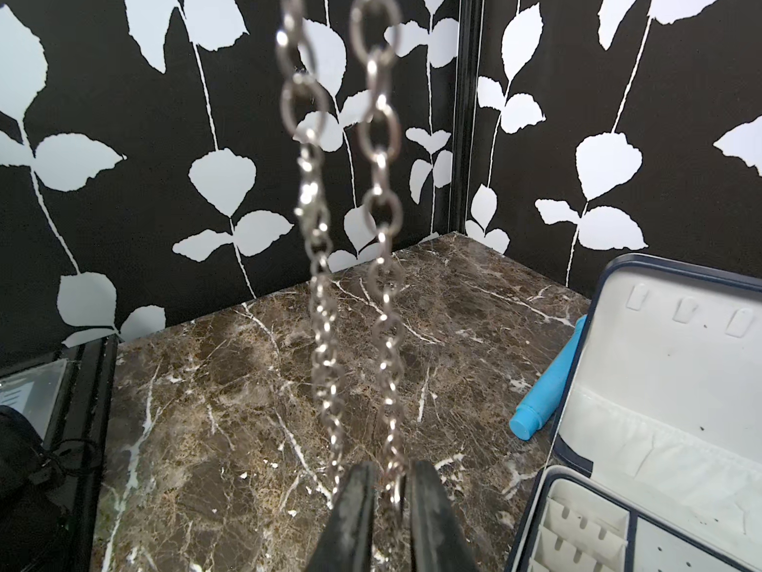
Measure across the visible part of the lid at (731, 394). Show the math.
Real size ~ 15.6 cm
Opposite edges: (701, 537), (756, 279)
Size in the image = sqrt((756 - 701)**2 + (537 - 279)**2) = 264 px
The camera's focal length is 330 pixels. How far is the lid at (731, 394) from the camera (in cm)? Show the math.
Depth = focal length * real size / size in the image = 330 * 15.6 / 264 = 19.5 cm
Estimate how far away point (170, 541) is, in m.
0.298
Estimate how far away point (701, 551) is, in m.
0.208
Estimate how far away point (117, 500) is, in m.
0.330
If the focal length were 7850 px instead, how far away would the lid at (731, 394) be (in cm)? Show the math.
Depth = focal length * real size / size in the image = 7850 * 15.6 / 264 = 463.9 cm
